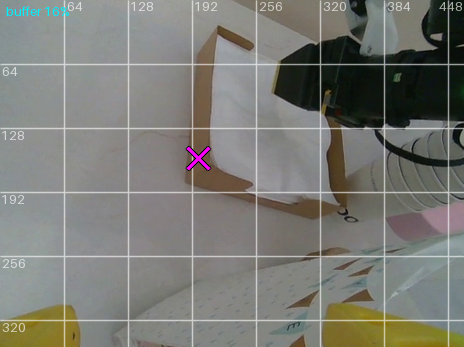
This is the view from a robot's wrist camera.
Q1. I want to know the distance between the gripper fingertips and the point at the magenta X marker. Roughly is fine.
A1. From the end effector fingertips to the point at the magenta X marker it is 30cm.

